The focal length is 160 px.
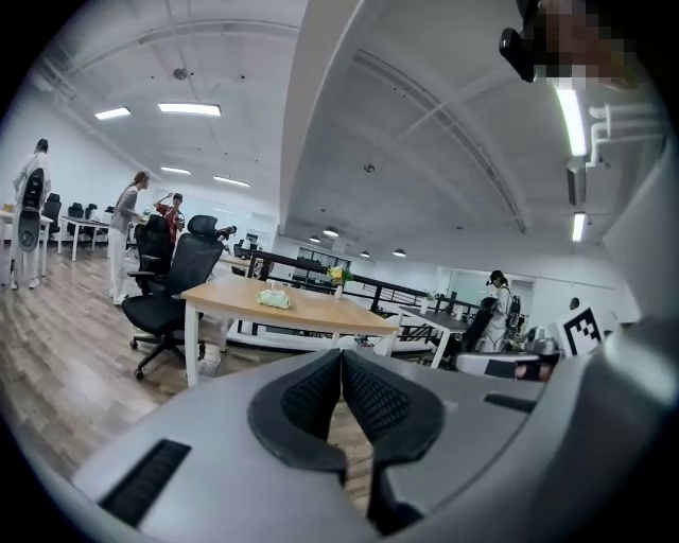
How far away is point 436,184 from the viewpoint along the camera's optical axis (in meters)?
3.145

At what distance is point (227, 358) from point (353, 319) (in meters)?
1.251

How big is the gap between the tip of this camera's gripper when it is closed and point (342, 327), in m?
0.756

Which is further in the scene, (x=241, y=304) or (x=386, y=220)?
(x=386, y=220)

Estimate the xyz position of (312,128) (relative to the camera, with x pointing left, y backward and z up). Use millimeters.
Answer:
(496, -2430, 2729)

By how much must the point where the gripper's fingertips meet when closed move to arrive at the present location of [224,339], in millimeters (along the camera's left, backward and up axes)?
(1093, -1161, -594)

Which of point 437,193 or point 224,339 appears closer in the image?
point 224,339

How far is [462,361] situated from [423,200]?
4.889 m

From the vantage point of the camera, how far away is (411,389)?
5.7 centimetres

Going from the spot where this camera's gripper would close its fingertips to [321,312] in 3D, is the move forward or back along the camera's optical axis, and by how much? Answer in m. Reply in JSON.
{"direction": "forward", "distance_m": 0.821}

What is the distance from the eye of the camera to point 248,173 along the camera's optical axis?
15.255ft

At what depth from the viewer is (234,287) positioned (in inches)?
35.63

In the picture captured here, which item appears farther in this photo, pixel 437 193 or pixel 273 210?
pixel 273 210

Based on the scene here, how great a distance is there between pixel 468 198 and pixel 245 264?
507.0 cm

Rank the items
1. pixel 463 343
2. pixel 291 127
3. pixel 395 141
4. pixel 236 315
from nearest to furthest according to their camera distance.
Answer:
pixel 236 315 < pixel 291 127 < pixel 463 343 < pixel 395 141

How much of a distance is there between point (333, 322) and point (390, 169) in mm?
3704

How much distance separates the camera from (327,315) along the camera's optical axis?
89.3 centimetres

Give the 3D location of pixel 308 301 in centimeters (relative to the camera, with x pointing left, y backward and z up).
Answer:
(21.3, -110.0, -20.9)

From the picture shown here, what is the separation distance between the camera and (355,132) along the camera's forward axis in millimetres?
2368

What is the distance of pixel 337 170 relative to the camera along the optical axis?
11.916 feet

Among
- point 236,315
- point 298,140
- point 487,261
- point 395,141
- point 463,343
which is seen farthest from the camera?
point 487,261

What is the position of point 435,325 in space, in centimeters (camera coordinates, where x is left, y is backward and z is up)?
(-103.5, -151.8, -56.8)

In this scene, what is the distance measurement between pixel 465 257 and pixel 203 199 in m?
9.479

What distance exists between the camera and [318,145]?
9.432 feet

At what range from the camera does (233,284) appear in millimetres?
979

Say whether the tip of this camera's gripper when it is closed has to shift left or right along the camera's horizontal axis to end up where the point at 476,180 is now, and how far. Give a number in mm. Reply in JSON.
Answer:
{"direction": "right", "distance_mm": 2926}

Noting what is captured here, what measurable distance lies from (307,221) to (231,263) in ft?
17.693
